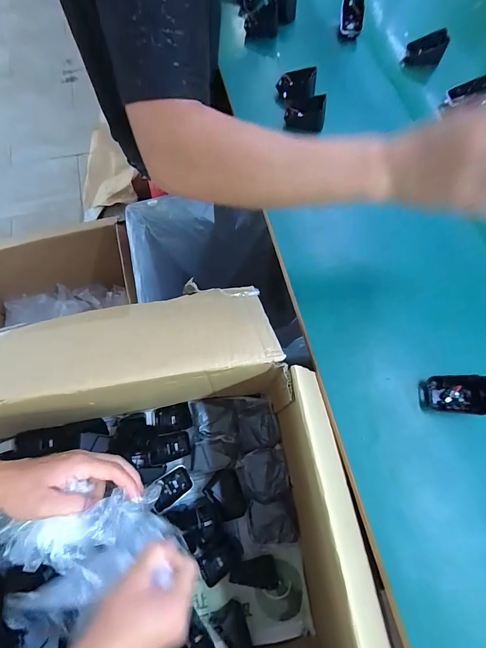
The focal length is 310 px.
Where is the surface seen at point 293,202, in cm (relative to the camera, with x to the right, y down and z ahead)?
(6.0, -14.4, 37.3)

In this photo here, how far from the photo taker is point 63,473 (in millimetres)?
328

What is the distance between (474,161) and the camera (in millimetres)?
283

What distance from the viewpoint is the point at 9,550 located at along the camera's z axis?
32.2cm

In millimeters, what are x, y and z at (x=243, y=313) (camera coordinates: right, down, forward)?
(1, -13, 416)

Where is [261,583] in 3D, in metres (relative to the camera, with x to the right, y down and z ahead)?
(0.027, 0.393, 0.476)

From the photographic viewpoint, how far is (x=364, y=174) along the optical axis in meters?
0.33

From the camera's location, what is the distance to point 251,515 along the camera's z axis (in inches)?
18.84

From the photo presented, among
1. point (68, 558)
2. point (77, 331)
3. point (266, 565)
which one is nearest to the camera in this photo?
point (68, 558)

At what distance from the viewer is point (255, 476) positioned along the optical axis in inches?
19.67

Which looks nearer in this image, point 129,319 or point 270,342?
point 270,342

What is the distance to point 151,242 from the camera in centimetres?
74.0

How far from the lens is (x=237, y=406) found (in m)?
0.53

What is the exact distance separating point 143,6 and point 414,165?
11.45 inches

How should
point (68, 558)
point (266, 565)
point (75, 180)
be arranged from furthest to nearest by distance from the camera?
point (75, 180)
point (266, 565)
point (68, 558)

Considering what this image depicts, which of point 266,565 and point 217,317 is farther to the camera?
point 266,565

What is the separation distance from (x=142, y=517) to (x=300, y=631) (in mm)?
320

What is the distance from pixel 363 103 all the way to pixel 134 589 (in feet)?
2.90

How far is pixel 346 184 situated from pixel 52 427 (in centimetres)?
56.8

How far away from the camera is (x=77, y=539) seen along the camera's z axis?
32.7cm

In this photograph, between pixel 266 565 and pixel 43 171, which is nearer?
pixel 266 565

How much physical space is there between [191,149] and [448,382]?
404 mm

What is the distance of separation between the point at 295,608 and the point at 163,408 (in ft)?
1.18
